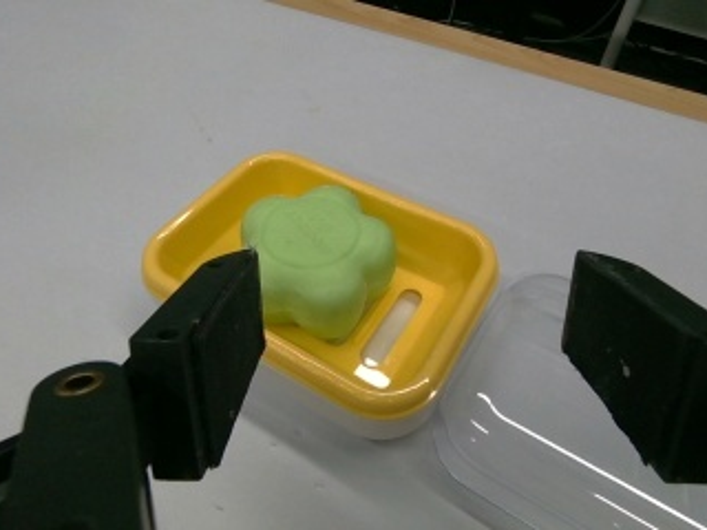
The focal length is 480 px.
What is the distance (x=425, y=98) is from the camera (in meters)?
0.33

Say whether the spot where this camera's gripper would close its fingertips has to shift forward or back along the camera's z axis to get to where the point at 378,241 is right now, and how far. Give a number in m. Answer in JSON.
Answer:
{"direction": "forward", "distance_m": 0.074}

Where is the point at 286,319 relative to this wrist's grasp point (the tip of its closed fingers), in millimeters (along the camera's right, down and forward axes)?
(-39, 14, 74)

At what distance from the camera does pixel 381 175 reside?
27.6 cm

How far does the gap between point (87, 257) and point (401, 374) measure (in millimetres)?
166

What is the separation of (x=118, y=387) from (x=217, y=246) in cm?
16.2

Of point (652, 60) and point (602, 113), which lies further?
point (652, 60)

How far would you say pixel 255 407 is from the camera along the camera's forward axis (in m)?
0.19

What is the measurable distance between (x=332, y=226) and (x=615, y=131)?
0.22 metres

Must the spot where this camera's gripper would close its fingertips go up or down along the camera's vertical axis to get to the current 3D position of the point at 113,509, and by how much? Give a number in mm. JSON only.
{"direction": "down", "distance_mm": 17}

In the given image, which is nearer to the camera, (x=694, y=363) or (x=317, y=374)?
(x=694, y=363)

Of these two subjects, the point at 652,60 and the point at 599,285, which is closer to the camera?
the point at 599,285

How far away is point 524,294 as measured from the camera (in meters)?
0.22

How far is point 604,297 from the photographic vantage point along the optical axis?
8.4 cm

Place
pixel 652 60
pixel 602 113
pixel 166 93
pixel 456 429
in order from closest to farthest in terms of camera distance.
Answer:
pixel 456 429 → pixel 602 113 → pixel 166 93 → pixel 652 60

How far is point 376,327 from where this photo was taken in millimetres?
203

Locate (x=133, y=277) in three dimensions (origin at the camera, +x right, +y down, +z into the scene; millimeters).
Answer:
(-104, 6, 233)

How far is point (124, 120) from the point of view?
315mm

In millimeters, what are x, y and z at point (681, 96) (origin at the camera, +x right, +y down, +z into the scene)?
(236, -122, 333)

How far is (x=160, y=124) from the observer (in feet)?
1.02

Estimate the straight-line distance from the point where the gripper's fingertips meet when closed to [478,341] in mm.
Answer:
104

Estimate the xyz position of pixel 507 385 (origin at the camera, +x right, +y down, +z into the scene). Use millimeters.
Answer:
(62, 49, 191)

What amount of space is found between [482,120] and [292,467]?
0.24m

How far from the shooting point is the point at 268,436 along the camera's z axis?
182 mm

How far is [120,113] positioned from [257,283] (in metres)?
0.28

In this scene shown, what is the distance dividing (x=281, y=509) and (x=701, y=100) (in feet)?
1.22

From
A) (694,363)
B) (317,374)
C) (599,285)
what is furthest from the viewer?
(317,374)
